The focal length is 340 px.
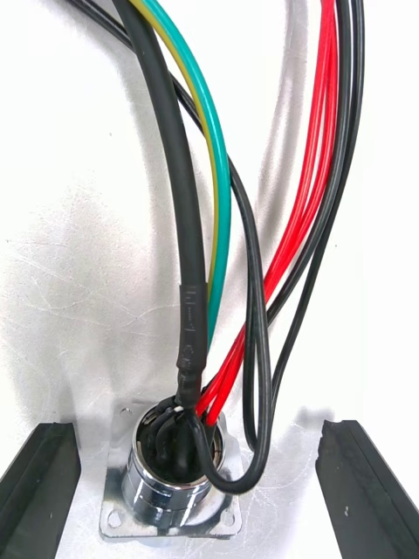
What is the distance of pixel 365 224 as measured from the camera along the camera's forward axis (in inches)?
3.61

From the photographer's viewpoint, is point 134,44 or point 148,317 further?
point 148,317

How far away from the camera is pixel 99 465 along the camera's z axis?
105 millimetres

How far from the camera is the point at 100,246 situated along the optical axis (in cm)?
8.8

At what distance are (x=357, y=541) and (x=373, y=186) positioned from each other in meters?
0.088

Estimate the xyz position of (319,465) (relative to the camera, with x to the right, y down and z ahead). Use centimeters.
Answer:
(3.5, 5.8, 10.4)

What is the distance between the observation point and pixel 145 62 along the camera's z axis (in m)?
0.065

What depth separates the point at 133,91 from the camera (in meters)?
0.080

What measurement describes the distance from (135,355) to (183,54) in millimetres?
74

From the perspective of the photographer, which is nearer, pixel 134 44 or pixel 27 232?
pixel 134 44

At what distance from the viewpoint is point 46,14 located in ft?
0.244

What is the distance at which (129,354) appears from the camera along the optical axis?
0.096 meters

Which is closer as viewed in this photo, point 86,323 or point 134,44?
point 134,44

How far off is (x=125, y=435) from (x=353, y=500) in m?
0.062

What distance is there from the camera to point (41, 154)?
0.081 metres

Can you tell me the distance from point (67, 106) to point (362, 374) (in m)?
0.107

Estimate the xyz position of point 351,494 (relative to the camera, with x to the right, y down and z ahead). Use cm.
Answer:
(3.7, 5.5, 8.6)

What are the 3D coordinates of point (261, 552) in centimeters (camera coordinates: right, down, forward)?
(1.9, 9.5, 11.8)

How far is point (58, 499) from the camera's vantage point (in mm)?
87

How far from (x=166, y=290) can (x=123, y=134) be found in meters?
0.040
